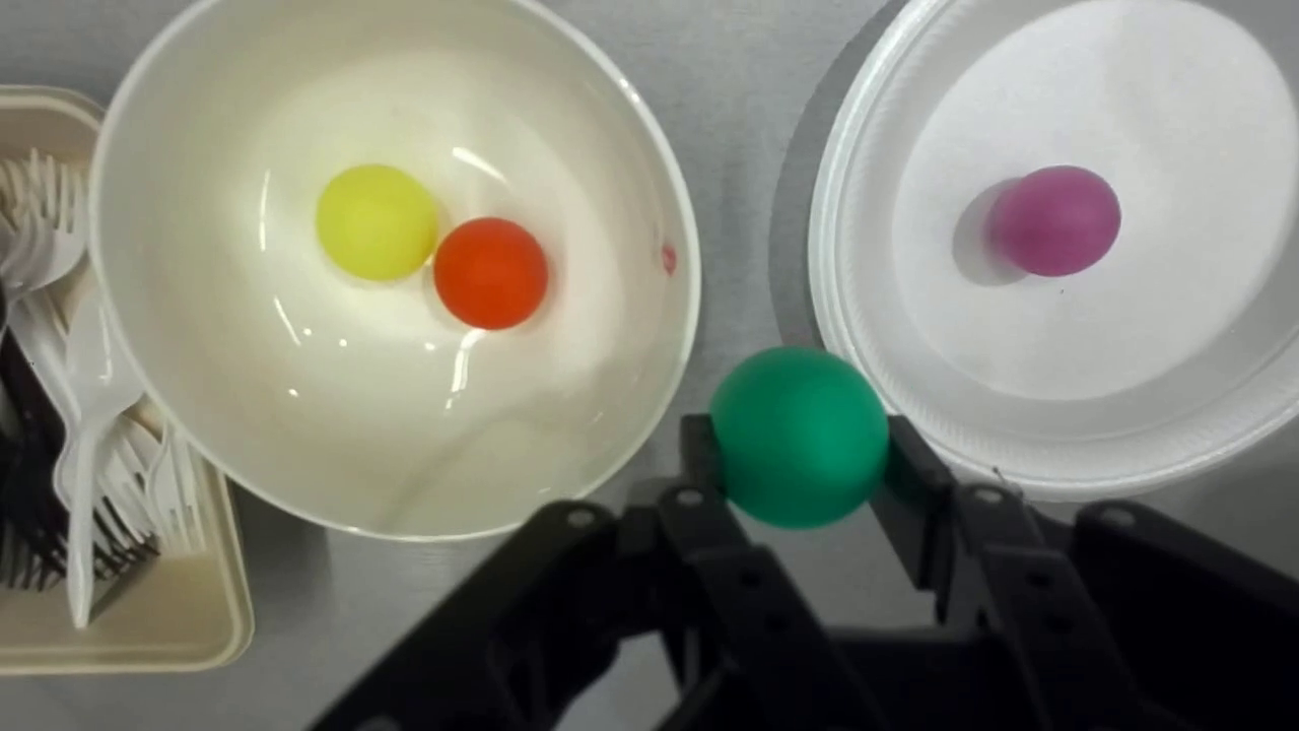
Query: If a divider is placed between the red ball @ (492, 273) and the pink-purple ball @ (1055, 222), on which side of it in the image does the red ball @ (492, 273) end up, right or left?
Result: left
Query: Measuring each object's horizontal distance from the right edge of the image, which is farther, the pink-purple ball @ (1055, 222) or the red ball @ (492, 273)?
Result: the red ball
